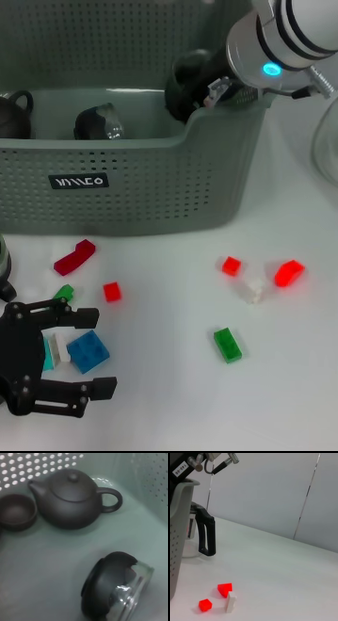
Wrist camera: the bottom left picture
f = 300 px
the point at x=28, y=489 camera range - 0.384 metres
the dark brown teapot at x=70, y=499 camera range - 0.344 metres
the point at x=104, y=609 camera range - 0.264 metres
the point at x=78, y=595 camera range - 0.335 metres
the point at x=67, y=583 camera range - 0.342 metres
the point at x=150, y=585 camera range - 0.351 metres
